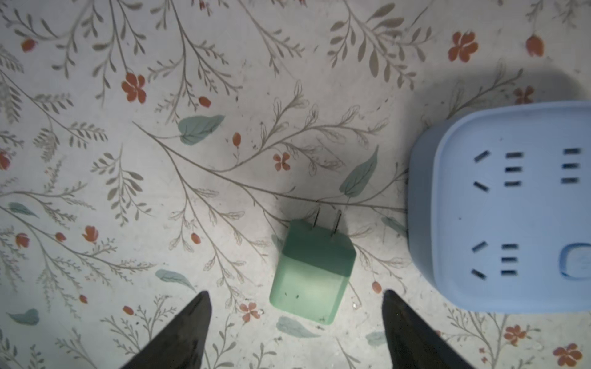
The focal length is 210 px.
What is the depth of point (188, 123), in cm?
13.9
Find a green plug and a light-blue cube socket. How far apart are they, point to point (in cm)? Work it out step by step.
Green plug: at (317, 259), depth ≈ 11.3 cm
Light-blue cube socket: at (499, 174), depth ≈ 10.5 cm
Gap across the image ≈ 10.1 cm
Depth gap = 11.3 - 10.5 = 0.8 cm
Straight-line distance = √(gap across the image² + depth gap²) = √(10.1² + 0.8²) = 10.1 cm
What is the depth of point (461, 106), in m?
0.126
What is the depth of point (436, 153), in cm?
10.7
